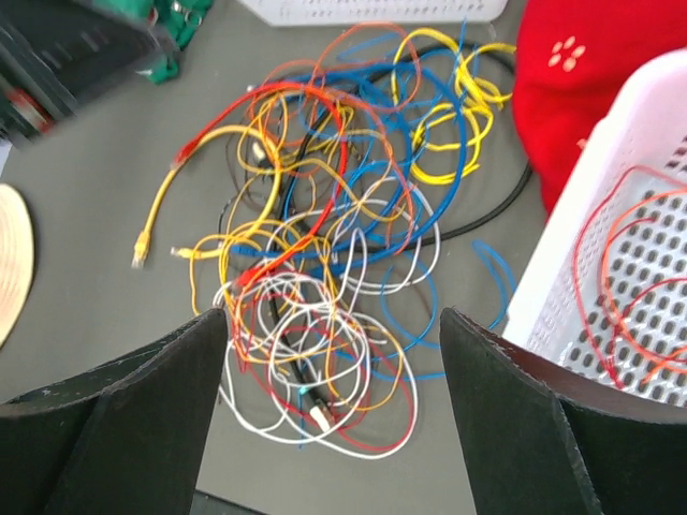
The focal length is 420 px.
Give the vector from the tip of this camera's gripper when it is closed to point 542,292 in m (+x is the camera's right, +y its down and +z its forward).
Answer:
(0.125, -0.001, 0.105)

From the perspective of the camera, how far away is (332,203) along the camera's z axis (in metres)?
0.40

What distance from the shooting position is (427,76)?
1.366ft

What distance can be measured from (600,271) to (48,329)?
59.7 cm

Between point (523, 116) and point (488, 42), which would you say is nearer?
point (523, 116)

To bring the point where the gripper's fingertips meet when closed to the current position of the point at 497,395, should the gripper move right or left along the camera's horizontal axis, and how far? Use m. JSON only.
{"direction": "right", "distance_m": 0.039}

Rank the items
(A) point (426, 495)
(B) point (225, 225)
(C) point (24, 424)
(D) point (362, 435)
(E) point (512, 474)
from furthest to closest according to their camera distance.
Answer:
(B) point (225, 225) > (D) point (362, 435) > (A) point (426, 495) > (E) point (512, 474) > (C) point (24, 424)

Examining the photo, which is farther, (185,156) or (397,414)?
(185,156)

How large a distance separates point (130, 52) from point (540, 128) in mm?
309

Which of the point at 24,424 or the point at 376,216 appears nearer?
the point at 24,424

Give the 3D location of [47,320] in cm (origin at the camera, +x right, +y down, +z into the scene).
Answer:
(-36.6, 7.3, 51.5)

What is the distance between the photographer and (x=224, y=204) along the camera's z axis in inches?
18.57

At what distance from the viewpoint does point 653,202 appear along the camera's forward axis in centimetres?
33.3

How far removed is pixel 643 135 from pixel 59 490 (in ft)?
1.17

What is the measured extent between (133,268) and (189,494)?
0.43 meters

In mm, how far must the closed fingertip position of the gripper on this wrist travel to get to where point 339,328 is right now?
243

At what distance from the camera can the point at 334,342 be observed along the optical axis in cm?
38.9

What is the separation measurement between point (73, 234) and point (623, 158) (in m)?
0.59

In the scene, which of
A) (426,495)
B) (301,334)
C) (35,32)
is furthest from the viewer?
(301,334)

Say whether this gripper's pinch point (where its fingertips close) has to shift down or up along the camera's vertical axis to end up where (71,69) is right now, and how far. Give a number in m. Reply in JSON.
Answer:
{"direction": "up", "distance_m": 0.119}

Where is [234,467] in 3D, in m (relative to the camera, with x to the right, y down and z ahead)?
(-0.102, 0.194, 0.393)

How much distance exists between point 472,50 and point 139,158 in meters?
0.41

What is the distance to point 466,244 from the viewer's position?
0.38 m

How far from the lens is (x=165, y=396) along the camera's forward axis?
0.311 feet

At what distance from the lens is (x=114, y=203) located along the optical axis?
1.730ft

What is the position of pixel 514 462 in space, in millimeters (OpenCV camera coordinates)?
(36, 42, 87)

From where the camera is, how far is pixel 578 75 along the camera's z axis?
331 millimetres
